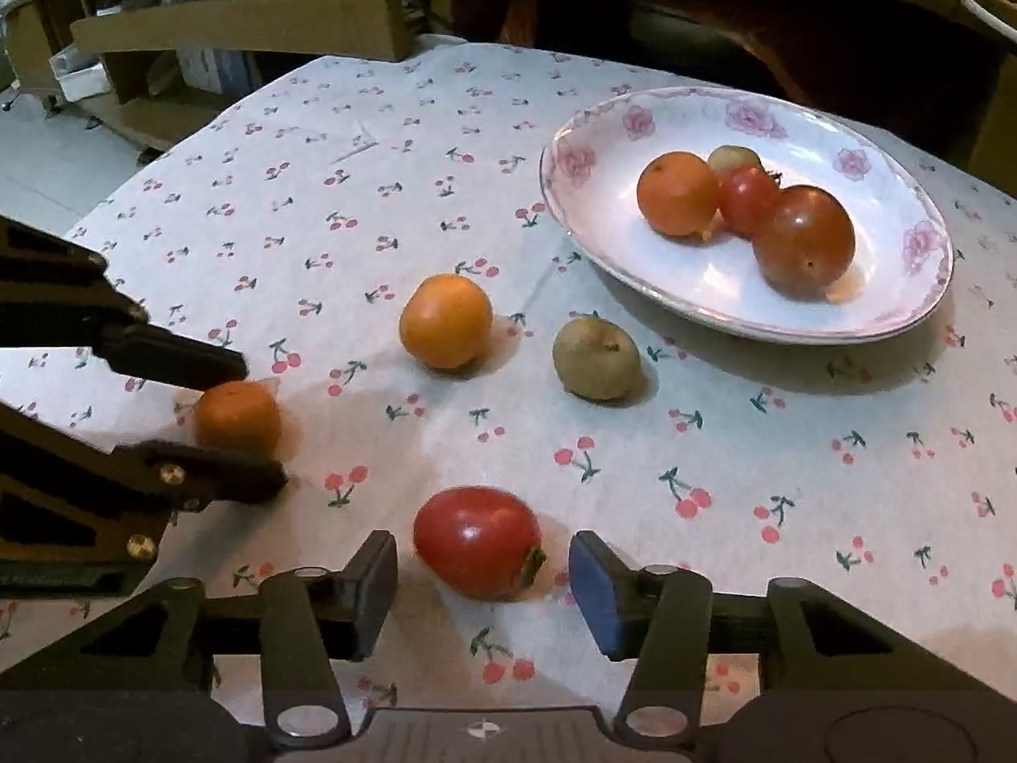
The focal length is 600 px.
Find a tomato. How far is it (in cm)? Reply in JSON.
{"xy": [478, 540], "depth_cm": 13.2}
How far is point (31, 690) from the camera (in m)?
0.049
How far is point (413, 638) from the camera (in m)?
0.156
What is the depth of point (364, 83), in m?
0.381
